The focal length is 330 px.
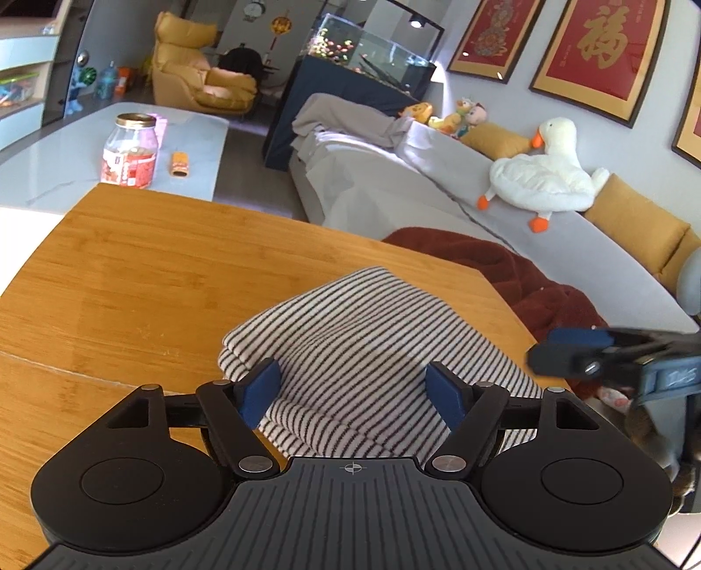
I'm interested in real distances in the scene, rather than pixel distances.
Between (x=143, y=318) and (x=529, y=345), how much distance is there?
438 mm

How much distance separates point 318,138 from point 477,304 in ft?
4.87

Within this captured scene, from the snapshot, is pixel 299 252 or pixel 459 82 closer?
pixel 299 252

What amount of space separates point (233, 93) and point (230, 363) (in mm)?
2353

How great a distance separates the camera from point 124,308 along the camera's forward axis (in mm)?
188

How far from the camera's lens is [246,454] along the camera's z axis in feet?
0.20

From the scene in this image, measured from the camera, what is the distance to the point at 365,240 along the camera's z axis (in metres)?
0.44

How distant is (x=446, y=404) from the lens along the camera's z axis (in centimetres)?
11.6

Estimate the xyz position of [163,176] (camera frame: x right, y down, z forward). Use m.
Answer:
(-0.420, -0.254, 0.615)

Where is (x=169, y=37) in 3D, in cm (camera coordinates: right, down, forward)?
(-131.4, -181.3, 155.7)

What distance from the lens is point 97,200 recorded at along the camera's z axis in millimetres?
265

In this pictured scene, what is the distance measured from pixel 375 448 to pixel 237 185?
1.89 meters

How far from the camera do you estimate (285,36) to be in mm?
4252

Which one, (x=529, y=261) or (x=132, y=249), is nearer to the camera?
(x=132, y=249)

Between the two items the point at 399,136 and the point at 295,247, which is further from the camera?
the point at 399,136

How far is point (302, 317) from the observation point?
0.16m

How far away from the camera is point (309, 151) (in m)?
1.63

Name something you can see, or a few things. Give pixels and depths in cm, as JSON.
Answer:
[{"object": "dark red blanket", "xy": [504, 271], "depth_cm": 64.5}, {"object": "folded black-and-white striped garment", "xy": [363, 346], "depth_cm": 15.6}, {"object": "wooden table", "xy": [144, 281], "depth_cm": 21.7}, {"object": "jar", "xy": [129, 151], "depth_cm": 46.5}, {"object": "plush goose", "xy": [543, 176], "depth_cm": 106.0}, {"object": "grey sofa", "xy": [394, 197], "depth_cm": 105.2}]
